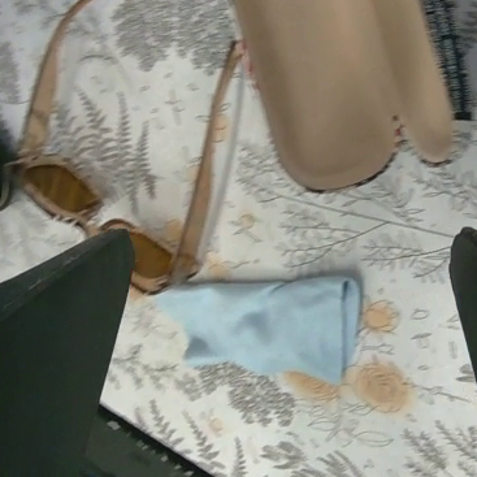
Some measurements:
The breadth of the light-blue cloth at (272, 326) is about 49 mm.
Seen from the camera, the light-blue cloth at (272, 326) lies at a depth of 305 mm.
